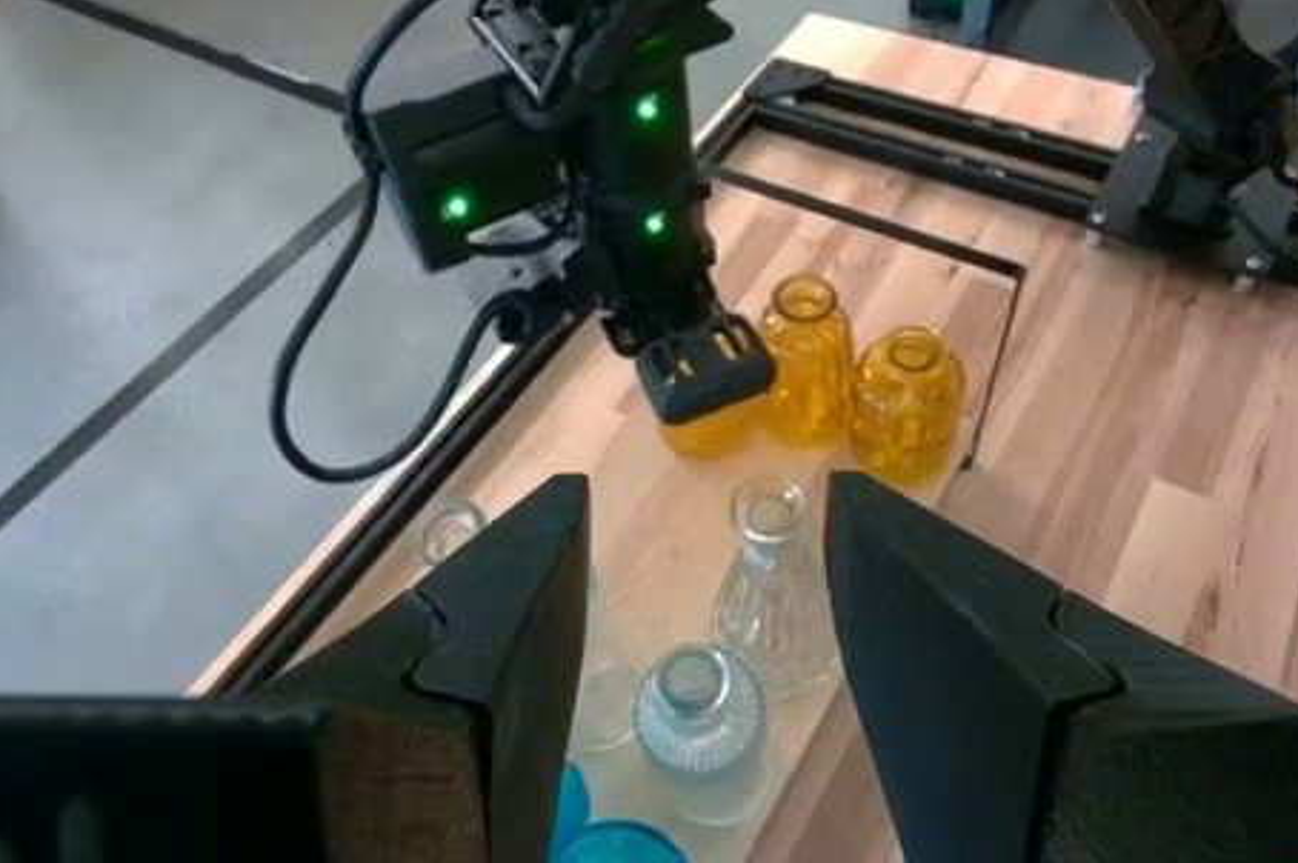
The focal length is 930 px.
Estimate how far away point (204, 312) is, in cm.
207.1
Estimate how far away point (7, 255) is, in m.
2.30
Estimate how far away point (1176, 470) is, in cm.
58.5
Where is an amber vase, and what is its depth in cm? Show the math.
Pixel: (910, 375)
Edges: (856, 398), (958, 413)
Apparent size = sqrt((958 - 856)^2 + (413 - 398)^2) = 103 px
Actual size ≈ 5.7 cm
Distance from the camera = focal length * actual size / apparent size = 930 * 5.7 / 103 = 51.5 cm
